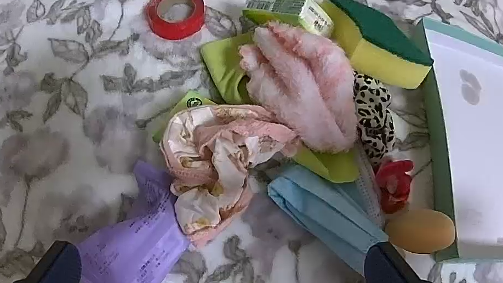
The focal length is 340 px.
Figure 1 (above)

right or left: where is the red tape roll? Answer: left
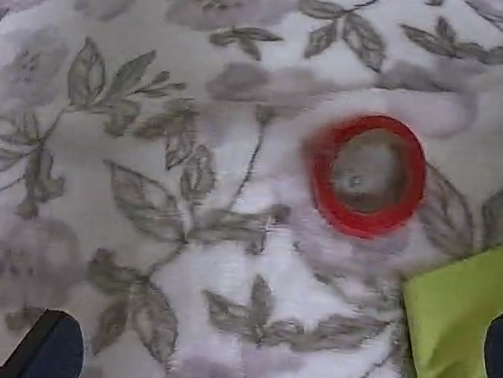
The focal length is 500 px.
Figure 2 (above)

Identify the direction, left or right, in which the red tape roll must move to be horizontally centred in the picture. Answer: left
